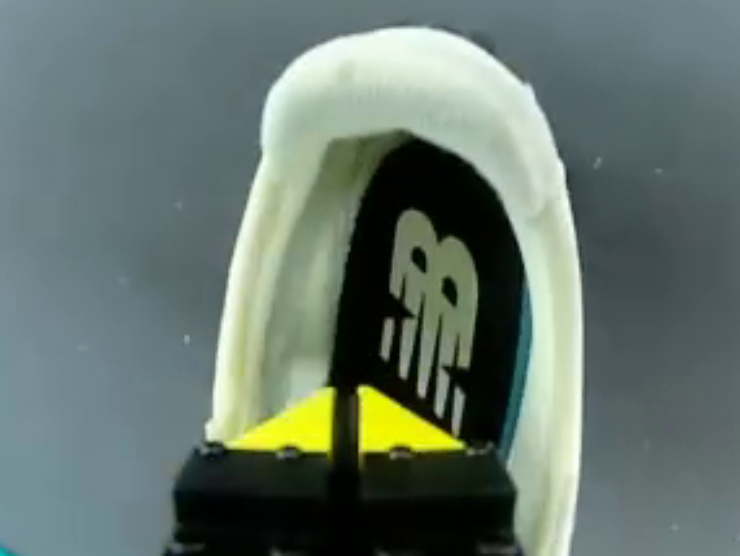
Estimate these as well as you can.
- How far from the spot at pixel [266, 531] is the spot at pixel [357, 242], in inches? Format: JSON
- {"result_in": 2.9}
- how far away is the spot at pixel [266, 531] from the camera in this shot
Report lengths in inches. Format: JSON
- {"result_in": 3.0}
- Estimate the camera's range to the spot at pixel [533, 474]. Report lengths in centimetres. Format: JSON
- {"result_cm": 10.9}
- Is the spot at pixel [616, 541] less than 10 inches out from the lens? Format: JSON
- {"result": true}
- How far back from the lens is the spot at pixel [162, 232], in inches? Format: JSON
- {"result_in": 8.0}
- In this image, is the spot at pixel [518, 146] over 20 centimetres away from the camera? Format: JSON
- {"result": false}
